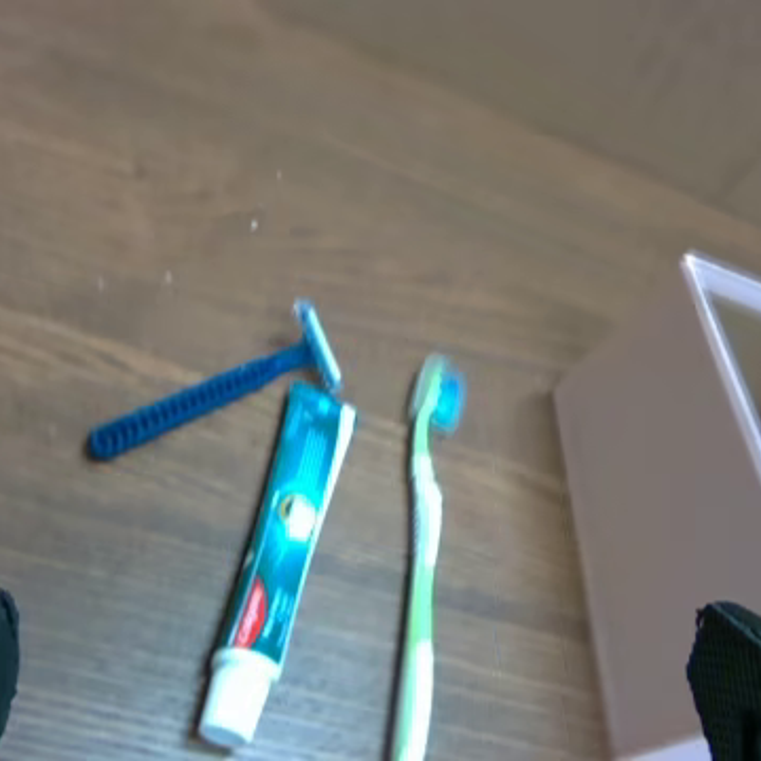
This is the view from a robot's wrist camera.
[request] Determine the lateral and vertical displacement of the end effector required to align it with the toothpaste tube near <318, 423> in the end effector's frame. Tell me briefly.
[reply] Move 1.8 cm left and 7.0 cm down.
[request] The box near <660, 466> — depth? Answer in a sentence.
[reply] Measured from the camera, the box near <660, 466> is 28.0 cm away.
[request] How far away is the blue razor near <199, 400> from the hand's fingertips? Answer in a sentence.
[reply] The blue razor near <199, 400> lies roughly 19.6 cm from the fingertips.
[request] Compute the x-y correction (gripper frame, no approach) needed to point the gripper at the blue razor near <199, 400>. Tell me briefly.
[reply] Move 6.5 cm left and 5.6 cm down.
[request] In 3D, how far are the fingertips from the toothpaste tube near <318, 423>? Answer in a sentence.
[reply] The gap between the jaw tips and the toothpaste tube near <318, 423> is about 19.6 cm.
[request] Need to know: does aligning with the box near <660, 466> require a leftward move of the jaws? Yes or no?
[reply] no
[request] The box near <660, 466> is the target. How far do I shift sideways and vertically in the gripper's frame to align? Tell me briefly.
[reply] The gripper should go 12.2 cm right and 8.1 cm down.
